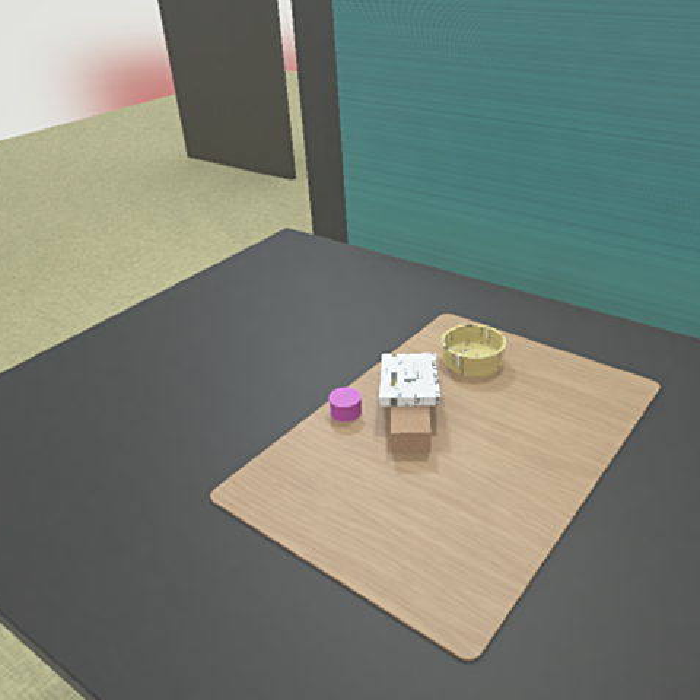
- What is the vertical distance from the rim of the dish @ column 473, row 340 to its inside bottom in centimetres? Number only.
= 2
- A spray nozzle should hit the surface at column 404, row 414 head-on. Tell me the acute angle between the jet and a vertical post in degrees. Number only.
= 0
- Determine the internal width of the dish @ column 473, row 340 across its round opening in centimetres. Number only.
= 7
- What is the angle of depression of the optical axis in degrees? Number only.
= 33
